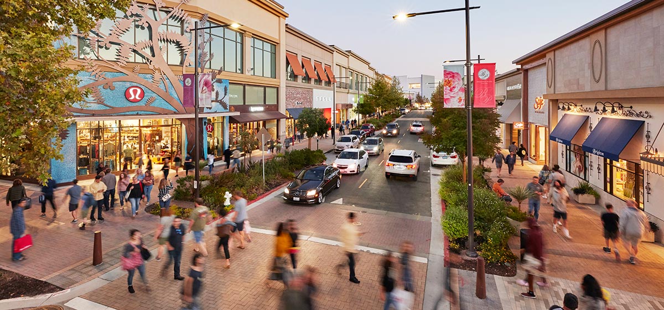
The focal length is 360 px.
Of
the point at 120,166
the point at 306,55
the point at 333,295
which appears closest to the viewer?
the point at 333,295

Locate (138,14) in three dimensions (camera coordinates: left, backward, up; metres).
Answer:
(11.83, -21.70, 8.60)

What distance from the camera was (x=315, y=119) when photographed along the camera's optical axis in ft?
108

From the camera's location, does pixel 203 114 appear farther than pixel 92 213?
Yes

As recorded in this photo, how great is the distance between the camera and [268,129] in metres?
36.8

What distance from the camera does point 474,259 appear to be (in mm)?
10242

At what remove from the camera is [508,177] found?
2305cm

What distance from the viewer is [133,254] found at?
785cm

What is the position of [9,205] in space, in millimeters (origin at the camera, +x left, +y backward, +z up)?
(13847, -15289, -2163)

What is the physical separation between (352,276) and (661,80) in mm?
11997

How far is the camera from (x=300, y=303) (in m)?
5.79

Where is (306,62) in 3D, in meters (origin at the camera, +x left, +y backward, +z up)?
(3.23, -45.66, 11.85)

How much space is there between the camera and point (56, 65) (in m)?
9.45

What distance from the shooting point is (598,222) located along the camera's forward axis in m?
13.7

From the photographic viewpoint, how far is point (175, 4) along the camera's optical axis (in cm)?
2347

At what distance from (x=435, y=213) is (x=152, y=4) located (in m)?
21.1

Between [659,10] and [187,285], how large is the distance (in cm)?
1638

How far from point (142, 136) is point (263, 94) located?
1317cm

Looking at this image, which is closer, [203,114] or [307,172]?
[307,172]

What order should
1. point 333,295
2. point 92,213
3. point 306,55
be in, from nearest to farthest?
1. point 333,295
2. point 92,213
3. point 306,55

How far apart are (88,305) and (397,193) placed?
1425 cm

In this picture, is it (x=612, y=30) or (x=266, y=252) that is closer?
(x=266, y=252)

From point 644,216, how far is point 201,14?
2623 centimetres
